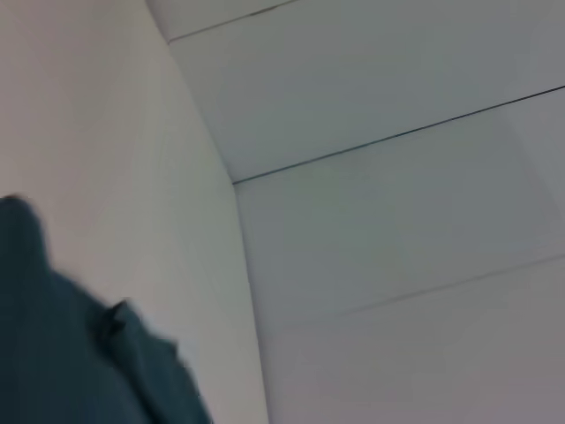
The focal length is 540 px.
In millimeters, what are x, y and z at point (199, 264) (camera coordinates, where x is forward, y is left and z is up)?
(700, 101, -64)

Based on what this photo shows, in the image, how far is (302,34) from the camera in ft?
3.010

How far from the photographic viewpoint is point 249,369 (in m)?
0.838

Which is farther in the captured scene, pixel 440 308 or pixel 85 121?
pixel 440 308

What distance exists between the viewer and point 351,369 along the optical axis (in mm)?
890

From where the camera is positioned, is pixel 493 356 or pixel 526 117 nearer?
pixel 493 356

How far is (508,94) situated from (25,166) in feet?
3.246

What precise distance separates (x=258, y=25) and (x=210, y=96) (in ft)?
0.534

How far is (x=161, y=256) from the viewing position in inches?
22.02

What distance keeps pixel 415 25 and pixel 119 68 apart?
56.1cm

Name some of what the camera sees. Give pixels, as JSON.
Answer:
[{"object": "blue shirt", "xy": [71, 362]}]

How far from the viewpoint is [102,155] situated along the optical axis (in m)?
0.477

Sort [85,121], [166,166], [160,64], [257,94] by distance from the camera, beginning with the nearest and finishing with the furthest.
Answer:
1. [85,121]
2. [166,166]
3. [160,64]
4. [257,94]

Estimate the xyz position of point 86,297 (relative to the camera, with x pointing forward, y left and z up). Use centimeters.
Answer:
(37.1, 13.0, -5.6)

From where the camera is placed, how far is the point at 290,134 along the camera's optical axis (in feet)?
3.584

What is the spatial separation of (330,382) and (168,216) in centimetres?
43.8

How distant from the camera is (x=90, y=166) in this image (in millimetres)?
443

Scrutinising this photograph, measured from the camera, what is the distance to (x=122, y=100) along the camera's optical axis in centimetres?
57.8
